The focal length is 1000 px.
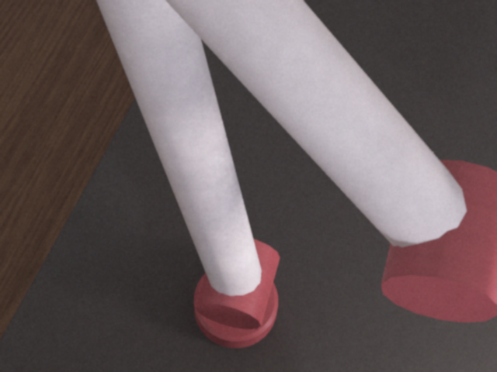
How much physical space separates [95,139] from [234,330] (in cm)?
110.2

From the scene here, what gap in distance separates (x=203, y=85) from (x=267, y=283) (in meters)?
0.38

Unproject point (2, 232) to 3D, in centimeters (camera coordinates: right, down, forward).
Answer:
(-48.8, 9.2, 197.7)

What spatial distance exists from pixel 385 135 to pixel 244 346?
57.0 cm

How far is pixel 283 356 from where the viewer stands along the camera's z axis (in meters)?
1.06

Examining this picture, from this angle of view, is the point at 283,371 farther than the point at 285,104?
Yes

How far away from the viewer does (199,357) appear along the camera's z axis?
1060mm

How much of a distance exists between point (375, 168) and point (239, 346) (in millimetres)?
561

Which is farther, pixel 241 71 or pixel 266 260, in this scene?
pixel 266 260

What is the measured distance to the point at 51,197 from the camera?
2.01 meters

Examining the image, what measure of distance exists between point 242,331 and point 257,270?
115 mm

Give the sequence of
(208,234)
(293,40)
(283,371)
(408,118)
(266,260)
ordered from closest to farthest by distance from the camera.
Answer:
(293,40)
(208,234)
(266,260)
(283,371)
(408,118)

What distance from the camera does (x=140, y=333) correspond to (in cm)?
106.9

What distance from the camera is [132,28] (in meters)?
0.56

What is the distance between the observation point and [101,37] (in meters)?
2.17

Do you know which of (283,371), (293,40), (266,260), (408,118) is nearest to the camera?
(293,40)

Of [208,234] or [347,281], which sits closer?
[208,234]

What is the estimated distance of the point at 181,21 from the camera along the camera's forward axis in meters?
0.58

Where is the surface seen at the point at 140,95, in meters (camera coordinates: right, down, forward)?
(-0.070, -0.058, 0.640)

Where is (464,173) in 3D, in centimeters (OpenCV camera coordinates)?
(12.4, -0.7, 57.0)

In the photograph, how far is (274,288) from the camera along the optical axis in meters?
1.06

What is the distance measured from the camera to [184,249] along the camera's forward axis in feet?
3.64

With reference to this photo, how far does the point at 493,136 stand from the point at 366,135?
69.6 centimetres
